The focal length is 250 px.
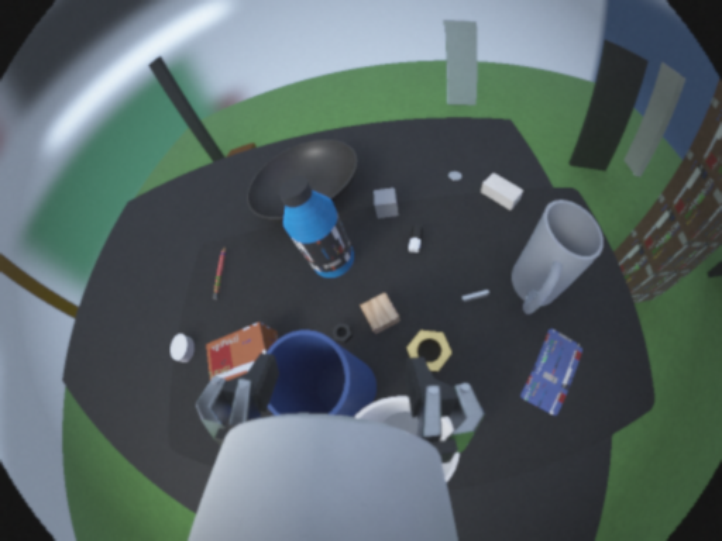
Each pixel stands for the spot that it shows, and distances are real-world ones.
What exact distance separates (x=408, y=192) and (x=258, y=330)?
0.280 m

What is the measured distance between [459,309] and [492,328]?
4.5cm

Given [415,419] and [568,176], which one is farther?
[568,176]

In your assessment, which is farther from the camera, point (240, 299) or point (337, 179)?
point (337, 179)

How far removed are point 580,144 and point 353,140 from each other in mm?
2024

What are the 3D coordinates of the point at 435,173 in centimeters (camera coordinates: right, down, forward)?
(11.8, -15.4, 37.3)

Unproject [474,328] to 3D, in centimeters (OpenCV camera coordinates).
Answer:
(12.3, 6.3, 25.0)

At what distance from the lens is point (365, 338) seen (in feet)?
0.890

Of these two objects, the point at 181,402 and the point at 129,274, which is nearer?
the point at 181,402

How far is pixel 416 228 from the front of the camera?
310 mm

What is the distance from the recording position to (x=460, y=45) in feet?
5.073

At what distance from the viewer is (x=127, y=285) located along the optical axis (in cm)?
43.2

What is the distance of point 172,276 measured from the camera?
1.300 ft

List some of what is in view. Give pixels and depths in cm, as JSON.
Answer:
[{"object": "plug", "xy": [416, 238], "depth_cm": 30.5}, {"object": "nut", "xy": [430, 337], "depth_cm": 23.7}, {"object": "mug", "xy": [319, 378], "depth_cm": 25.5}, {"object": "bottle", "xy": [316, 227], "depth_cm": 23.8}, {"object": "box", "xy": [239, 350], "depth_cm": 25.0}, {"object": "block", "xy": [380, 313], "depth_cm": 26.5}]

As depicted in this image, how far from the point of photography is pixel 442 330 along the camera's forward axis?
0.258m

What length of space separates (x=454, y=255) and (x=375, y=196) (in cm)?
13.0

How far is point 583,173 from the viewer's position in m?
1.412

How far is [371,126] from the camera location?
48.3cm
